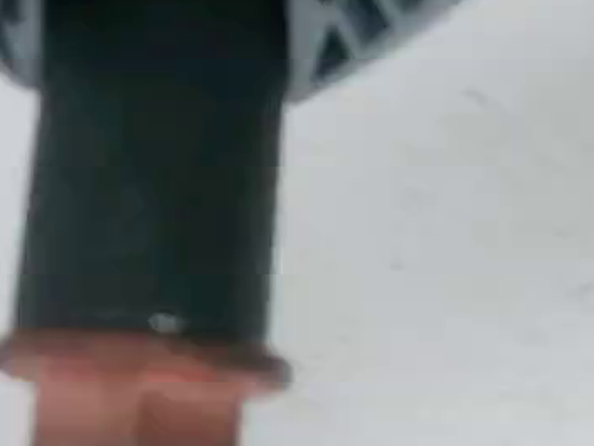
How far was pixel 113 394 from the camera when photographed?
9.7cm

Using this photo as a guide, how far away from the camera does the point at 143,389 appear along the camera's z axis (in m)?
0.10

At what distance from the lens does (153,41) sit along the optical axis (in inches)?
4.06

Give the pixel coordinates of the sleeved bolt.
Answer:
[152, 153]

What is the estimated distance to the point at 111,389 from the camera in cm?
9.7
